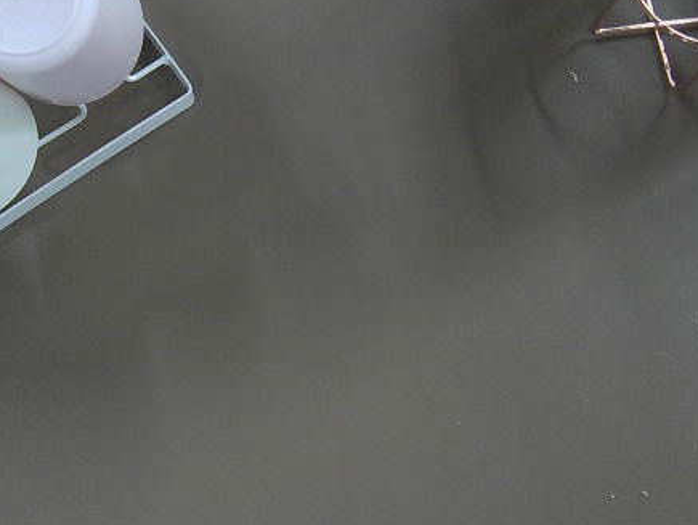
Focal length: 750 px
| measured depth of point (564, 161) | 44.5 cm |
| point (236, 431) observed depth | 39.5 cm |
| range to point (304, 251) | 42.0 cm |
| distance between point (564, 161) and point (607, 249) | 5.7 cm |
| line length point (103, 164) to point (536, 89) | 25.8 cm |
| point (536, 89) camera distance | 45.3 cm |
